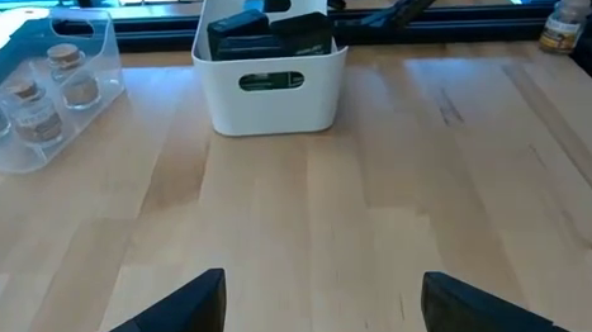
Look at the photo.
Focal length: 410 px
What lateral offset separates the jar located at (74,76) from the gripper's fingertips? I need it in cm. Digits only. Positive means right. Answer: -21.4
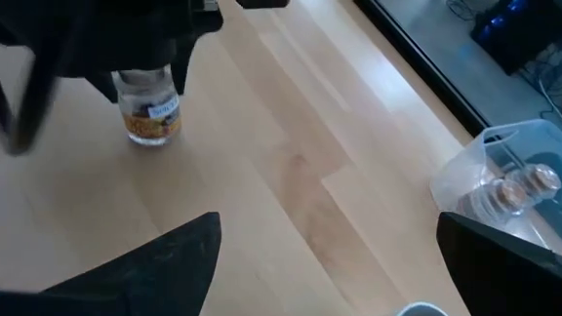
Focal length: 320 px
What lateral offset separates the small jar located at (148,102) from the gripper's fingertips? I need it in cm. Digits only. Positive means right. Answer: -11.5
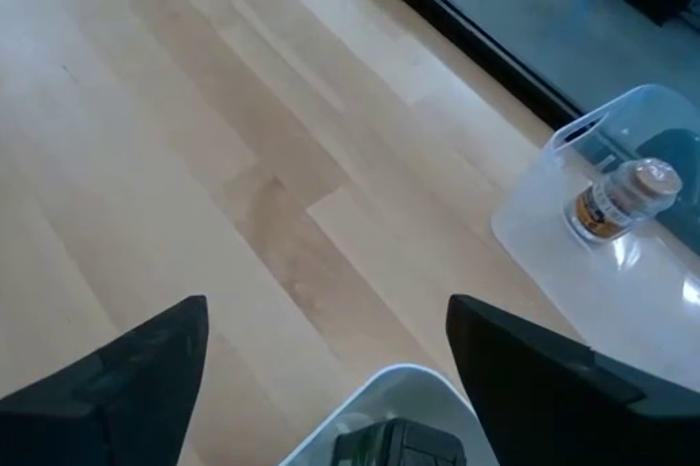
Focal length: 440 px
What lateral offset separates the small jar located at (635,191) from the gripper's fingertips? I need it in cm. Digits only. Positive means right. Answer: 21.5
